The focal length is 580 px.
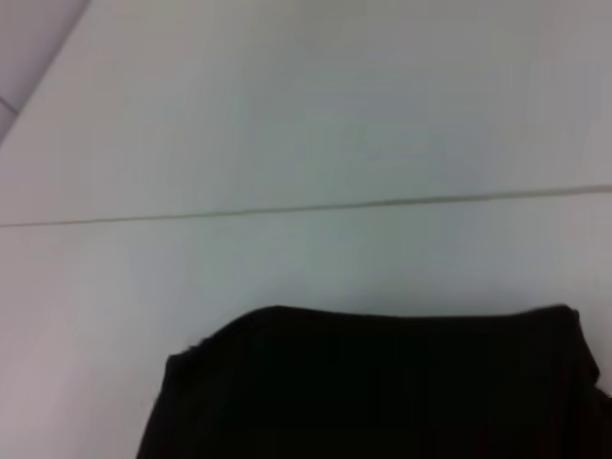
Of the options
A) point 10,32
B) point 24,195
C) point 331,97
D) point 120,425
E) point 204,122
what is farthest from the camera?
point 10,32

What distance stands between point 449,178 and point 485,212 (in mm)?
37

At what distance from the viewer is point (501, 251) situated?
31.6cm

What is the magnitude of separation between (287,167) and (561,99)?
19.6cm

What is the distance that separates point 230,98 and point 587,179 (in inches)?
13.06

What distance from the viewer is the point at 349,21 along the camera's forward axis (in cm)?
51.3

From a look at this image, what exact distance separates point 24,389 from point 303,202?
26.3cm

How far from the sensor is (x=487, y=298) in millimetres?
305

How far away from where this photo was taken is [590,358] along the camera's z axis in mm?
261

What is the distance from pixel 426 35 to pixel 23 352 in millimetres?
411

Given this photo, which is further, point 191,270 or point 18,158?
point 18,158

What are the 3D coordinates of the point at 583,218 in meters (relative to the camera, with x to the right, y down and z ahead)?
(0.141, -0.006, 0.303)

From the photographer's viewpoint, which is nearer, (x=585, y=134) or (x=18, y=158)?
(x=585, y=134)

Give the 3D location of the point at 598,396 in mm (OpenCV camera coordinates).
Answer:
(122, 71, 250)

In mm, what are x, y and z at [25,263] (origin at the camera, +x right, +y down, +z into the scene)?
(-274, 31, 559)

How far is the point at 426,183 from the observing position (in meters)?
0.369

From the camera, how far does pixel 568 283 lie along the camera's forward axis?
11.36 inches

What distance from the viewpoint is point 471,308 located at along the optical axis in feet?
1.003

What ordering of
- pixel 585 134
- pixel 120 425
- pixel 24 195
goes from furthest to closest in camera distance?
1. pixel 24 195
2. pixel 120 425
3. pixel 585 134

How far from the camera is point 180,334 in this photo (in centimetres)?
40.2

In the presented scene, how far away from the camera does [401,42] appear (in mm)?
460

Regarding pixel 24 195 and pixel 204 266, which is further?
pixel 24 195

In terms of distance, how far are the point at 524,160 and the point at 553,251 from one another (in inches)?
2.59
